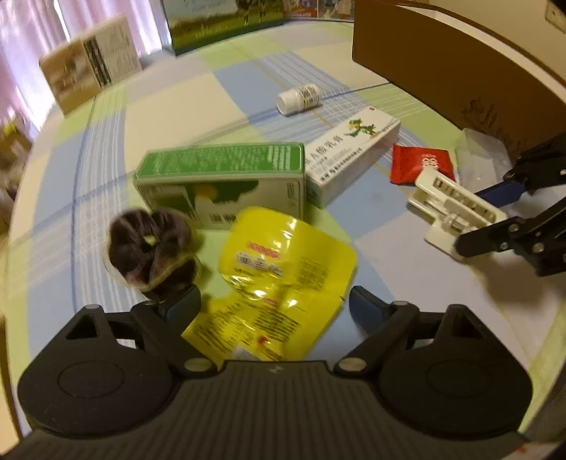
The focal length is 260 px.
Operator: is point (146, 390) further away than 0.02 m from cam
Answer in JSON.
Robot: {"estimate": true}
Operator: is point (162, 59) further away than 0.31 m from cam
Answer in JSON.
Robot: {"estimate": true}
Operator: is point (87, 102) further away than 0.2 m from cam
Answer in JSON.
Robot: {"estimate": true}
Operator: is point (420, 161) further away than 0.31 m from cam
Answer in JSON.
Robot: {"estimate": false}
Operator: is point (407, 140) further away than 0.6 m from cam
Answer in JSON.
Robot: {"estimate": false}
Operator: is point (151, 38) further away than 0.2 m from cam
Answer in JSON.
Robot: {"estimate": true}
